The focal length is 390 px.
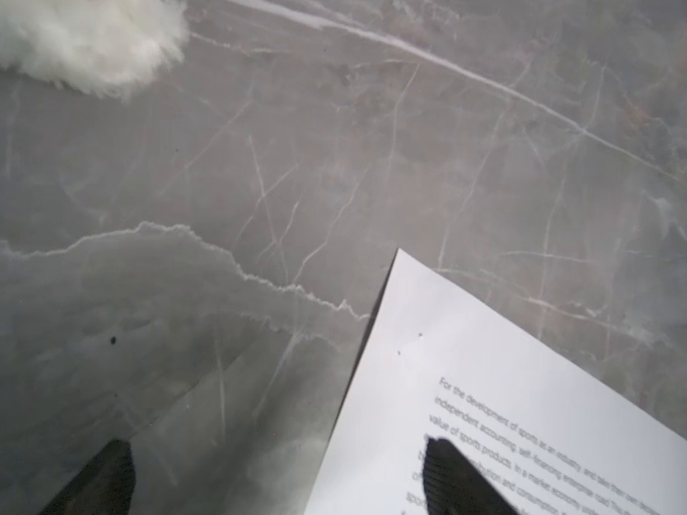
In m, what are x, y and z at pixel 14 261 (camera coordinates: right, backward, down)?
(-0.095, -0.101, 0.001)

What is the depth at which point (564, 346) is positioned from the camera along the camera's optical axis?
192mm

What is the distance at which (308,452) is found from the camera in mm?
131

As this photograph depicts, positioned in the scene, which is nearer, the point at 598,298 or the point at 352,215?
the point at 352,215

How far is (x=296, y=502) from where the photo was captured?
0.414 ft

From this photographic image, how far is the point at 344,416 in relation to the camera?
0.14m

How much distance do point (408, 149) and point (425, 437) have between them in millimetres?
107

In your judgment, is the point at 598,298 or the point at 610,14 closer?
the point at 598,298

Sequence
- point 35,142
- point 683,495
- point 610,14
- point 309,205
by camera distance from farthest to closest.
point 610,14 → point 683,495 → point 309,205 → point 35,142

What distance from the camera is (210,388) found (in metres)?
0.12

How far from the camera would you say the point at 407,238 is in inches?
6.48

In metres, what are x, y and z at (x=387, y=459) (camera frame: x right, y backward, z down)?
(0.014, -0.143, 0.065)

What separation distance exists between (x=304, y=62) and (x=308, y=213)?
62mm

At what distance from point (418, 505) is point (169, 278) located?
0.369ft

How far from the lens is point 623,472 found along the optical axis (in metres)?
0.19

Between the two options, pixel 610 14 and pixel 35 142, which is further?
pixel 610 14

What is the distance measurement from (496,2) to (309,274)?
18.4 cm

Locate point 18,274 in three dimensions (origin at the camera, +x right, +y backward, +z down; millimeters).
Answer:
(-94, -101, 5)

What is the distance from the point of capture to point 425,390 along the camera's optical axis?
0.508 ft

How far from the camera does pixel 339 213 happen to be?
0.15 m

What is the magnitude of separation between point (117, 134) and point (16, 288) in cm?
5.4

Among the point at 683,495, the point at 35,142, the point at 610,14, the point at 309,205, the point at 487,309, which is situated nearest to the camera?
the point at 35,142

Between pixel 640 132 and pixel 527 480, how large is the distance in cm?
20.0
